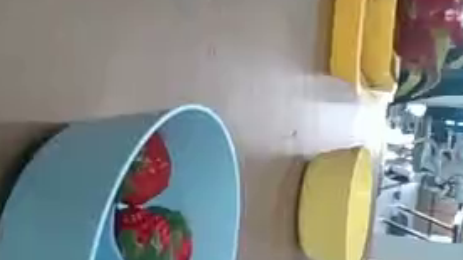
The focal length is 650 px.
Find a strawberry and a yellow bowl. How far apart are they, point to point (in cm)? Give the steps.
Strawberry: at (146, 180), depth ≈ 24.2 cm
Yellow bowl: at (336, 185), depth ≈ 54.5 cm
Gap across the image ≈ 12.1 cm
Depth gap = 54.5 - 24.2 = 30.3 cm
Total distance = √(gap across the image² + depth gap²) = √(12.1² + 30.3²) = 32.6 cm
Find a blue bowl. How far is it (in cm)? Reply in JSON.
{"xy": [52, 252], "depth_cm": 18.9}
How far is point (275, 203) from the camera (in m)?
0.510
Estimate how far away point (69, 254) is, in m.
0.185
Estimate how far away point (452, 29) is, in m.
0.693
